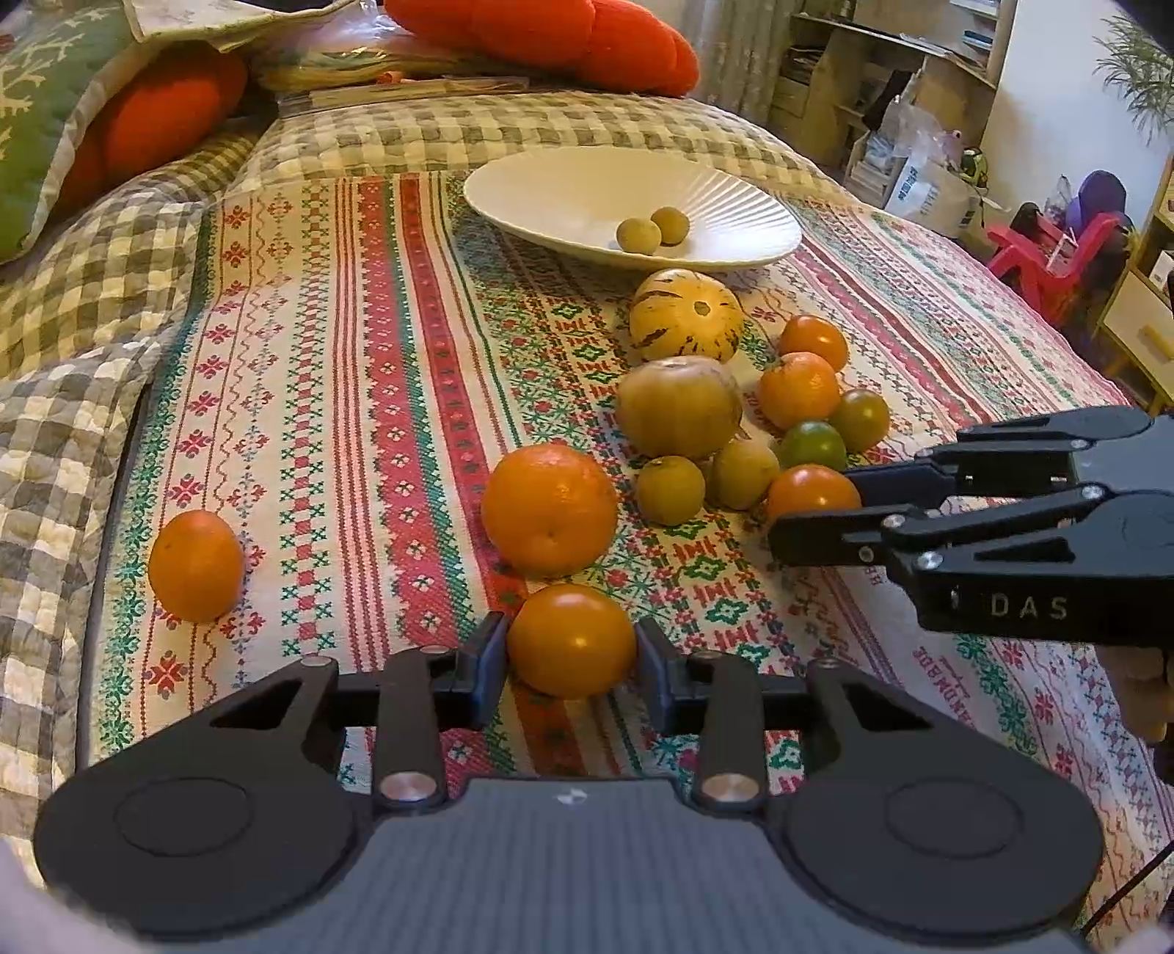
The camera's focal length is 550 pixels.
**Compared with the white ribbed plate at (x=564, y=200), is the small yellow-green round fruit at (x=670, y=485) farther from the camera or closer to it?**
closer

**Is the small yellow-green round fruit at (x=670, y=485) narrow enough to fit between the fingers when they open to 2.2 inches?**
yes

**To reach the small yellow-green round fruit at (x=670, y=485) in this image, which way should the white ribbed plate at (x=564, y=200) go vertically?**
down

